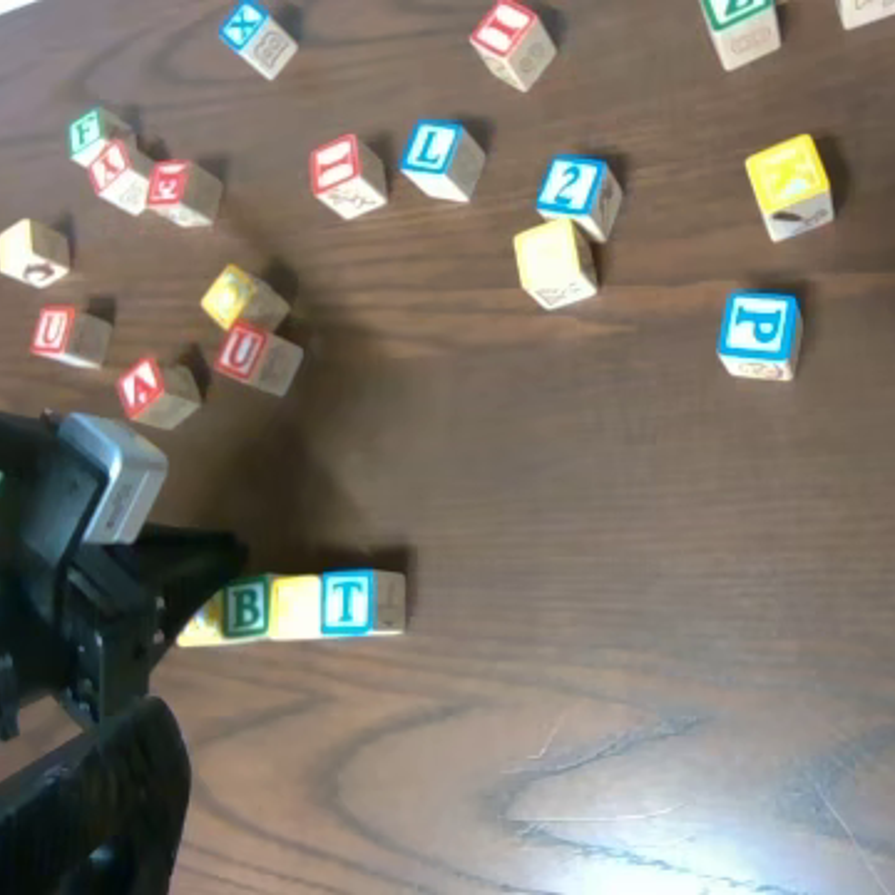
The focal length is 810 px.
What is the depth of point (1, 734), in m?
0.321
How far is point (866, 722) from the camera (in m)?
0.323
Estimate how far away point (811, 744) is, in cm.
32.8
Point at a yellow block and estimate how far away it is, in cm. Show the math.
Location: (784, 170)
Edges: (754, 186), (819, 161)
Size in pixels = √((819 − 754)² + (186 − 161)²) = 70 px
True size ≈ 2.9 cm
Depth = focal length × true size / size in pixels = 810 × 2.9 / 70 = 33.6 cm
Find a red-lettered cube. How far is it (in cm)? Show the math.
Location: (346, 165)
Edges: (332, 143), (362, 211)
Size in pixels = √((362 − 332)² + (211 − 143)²) = 74 px
True size ≈ 3.9 cm
Depth = focal length × true size / size in pixels = 810 × 3.9 / 74 = 42.7 cm
